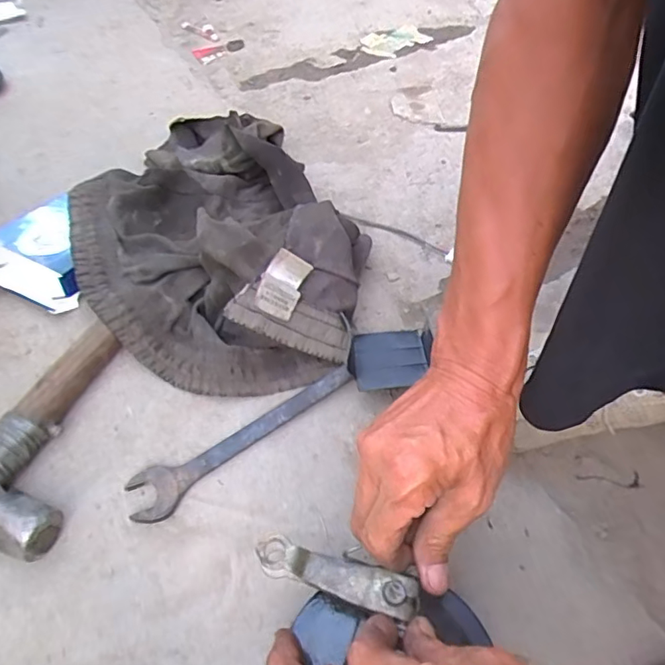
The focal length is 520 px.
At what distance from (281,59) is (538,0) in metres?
0.690

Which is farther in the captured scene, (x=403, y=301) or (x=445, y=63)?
(x=445, y=63)

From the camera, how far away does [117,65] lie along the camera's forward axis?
0.803 m

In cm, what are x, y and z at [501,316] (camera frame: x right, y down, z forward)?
(9.9, -0.9, 30.6)

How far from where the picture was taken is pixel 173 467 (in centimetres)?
41.2

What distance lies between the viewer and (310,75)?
2.745 ft

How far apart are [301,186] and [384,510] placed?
0.408 meters

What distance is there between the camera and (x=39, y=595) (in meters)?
0.353

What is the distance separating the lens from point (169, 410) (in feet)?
1.464

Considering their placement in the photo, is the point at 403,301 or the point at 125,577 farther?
the point at 403,301

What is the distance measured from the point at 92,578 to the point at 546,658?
0.307 metres

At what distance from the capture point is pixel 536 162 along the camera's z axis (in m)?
0.286

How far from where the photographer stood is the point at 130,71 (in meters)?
0.798

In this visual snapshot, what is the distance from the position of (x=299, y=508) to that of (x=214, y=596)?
0.083m

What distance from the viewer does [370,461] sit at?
30.5cm

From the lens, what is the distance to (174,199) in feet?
1.892

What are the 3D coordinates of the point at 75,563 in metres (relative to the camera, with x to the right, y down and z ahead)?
(-0.180, 0.162, 0.368)

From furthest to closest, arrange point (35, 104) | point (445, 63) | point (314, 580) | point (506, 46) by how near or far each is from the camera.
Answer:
point (445, 63) > point (35, 104) > point (314, 580) > point (506, 46)

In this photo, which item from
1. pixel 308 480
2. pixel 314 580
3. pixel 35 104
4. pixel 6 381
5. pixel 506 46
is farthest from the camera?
pixel 35 104

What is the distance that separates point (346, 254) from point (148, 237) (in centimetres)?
19.9

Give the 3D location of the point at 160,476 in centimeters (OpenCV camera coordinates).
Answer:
(-13.1, 11.0, 40.0)

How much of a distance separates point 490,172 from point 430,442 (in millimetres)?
158

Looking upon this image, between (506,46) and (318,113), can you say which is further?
(318,113)
